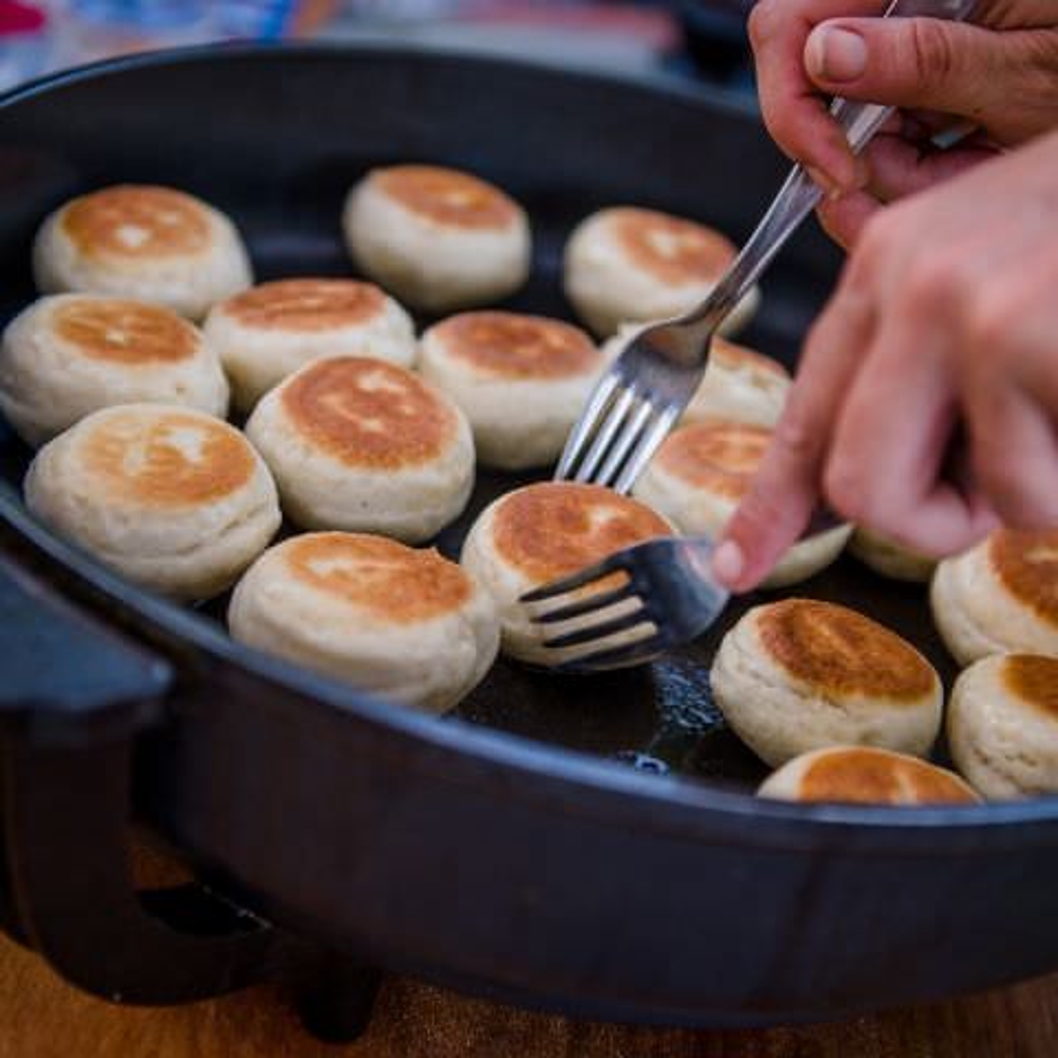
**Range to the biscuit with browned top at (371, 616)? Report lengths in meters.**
The biscuit with browned top at (371, 616) sits about 0.518 meters away.

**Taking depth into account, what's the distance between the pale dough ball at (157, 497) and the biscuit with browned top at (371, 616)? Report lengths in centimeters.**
Roughly 6.9 centimeters in a straight line.

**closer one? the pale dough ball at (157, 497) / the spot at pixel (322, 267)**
Pretty sure it's the pale dough ball at (157, 497).

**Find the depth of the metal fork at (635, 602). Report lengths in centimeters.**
Somewhere near 56.1 centimeters.

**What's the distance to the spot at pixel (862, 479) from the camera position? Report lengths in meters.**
Estimated at 0.423 meters.

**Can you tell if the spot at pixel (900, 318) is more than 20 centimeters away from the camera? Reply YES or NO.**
YES

